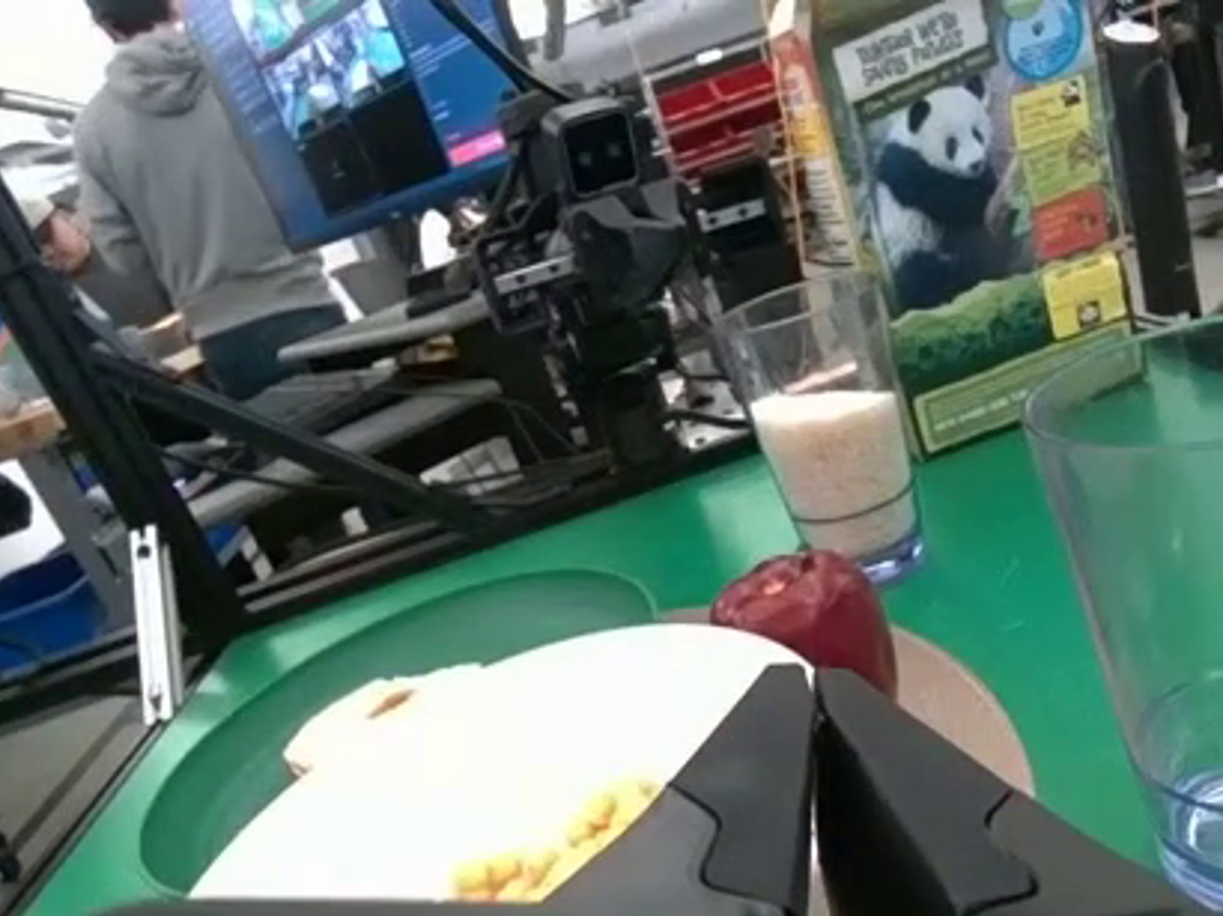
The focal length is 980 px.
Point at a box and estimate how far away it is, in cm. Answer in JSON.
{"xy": [944, 102], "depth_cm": 58.0}
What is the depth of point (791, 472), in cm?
49.3
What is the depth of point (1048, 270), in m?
0.625
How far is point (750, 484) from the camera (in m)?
0.720
